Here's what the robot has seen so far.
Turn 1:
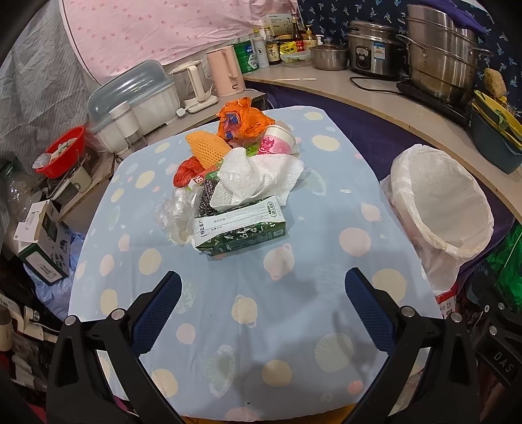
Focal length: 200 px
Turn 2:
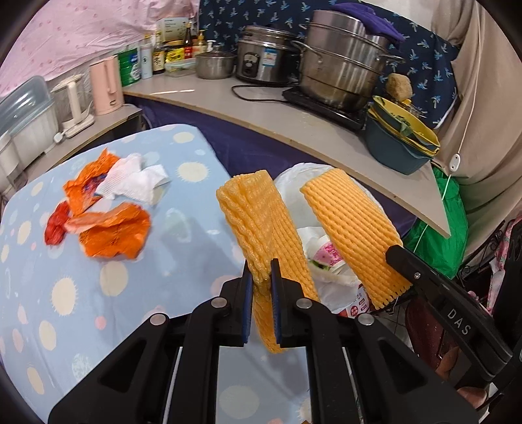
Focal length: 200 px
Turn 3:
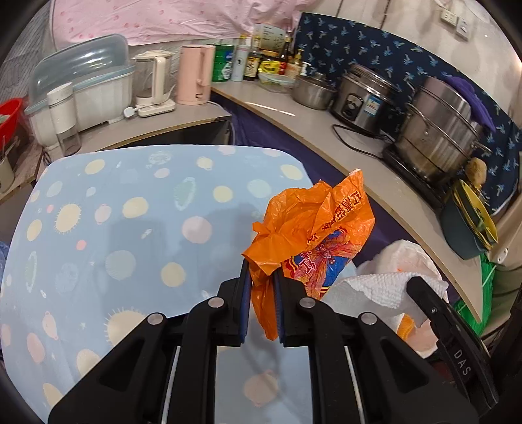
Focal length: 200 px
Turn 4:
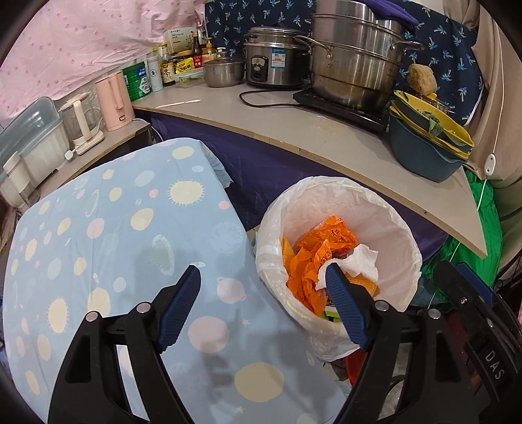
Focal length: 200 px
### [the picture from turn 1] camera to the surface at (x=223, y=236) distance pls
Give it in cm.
25.1 centimeters

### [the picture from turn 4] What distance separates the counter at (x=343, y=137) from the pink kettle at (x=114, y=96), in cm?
81.1 centimeters

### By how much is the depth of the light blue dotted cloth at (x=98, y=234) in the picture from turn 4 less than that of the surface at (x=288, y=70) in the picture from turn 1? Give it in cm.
51.0 centimeters

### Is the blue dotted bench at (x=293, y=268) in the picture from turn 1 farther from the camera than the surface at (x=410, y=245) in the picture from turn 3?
no

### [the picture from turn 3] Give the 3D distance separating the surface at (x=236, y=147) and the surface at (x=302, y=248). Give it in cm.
38.8 centimeters

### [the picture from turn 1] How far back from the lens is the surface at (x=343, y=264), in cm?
24.5 centimeters

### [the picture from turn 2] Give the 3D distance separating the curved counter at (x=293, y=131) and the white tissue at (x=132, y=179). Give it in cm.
38.7 centimeters

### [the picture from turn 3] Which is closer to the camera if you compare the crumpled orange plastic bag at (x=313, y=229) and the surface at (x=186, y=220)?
the crumpled orange plastic bag at (x=313, y=229)

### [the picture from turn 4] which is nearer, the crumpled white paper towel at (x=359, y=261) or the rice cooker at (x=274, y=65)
the crumpled white paper towel

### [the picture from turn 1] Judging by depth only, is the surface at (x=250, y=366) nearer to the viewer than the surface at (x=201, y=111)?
yes

